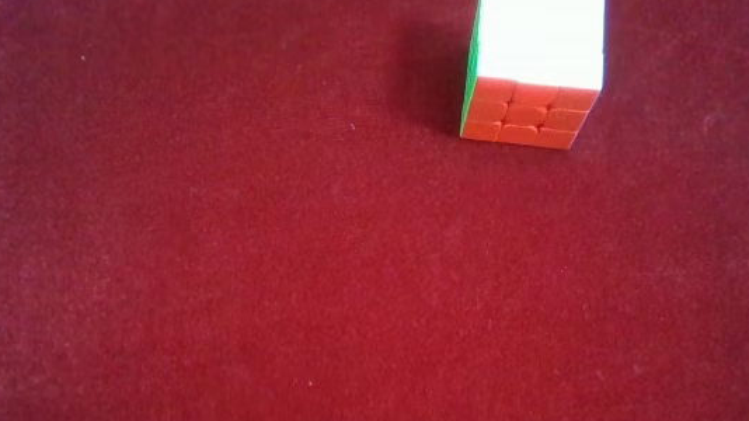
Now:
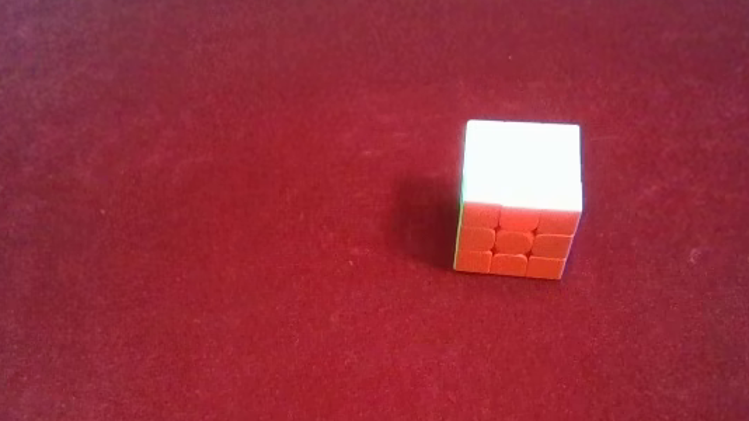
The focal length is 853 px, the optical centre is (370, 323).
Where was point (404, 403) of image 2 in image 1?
[407, 282]
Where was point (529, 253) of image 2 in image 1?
[540, 125]
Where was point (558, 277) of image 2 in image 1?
[568, 147]
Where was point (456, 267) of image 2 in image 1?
[463, 134]
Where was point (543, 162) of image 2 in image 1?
[563, 28]
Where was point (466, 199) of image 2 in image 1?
[480, 73]
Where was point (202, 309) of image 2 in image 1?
[199, 176]
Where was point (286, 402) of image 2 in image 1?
[290, 279]
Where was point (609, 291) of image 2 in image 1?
[617, 162]
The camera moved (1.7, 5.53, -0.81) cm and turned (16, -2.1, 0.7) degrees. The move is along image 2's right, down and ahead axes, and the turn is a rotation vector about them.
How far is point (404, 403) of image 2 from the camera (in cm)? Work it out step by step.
In image 1: (407, 282)
Lens distortion: small
Corrected for the turn = (407, 282) rotated by (-16, 2.1, -0.7) degrees = (441, 523)
Shift in y = 523 - 403 = 120 px
Pixels from centre = 523 - 323 = 200 px
Depth = (focal length · move down - pixels from centre · move ahead) / shift = (853 · 5.53 - 200 · (-0.81)) / 120 = (4717.09 - (-162)) / 120 = 4879.09 / 120 = 40.7 cm
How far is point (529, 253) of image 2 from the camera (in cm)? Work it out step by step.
In image 1: (540, 125)
Lens distortion: small
Corrected for the turn = (540, 125) rotated by (-16, 2.1, -0.7) degrees = (567, 364)
Shift in y = 364 - 253 = 111 px
Pixels from centre = 364 - 323 = 41 px
Depth = (focal length · move down - pixels from centre · move ahead) / shift = (853 · 5.53 - 41 · (-0.81)) / 111 = (4717.09 - (-33.21)) / 111 = 4750.3 / 111 = 42.8 cm
